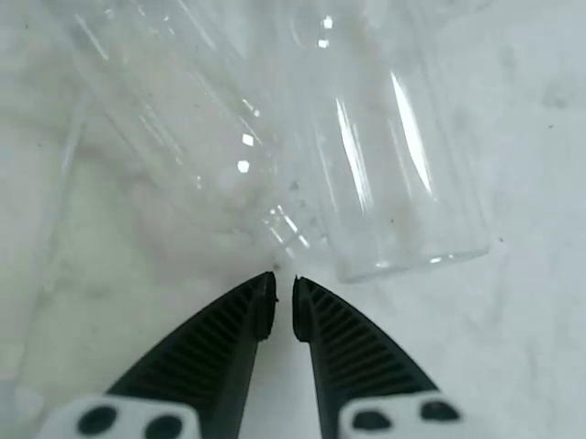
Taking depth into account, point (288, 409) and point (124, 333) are 6 centimeters apart.
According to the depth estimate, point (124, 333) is 14 centimeters from the camera.
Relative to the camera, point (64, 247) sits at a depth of 14 centimeters.
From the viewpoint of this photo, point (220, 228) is 14 centimeters away.
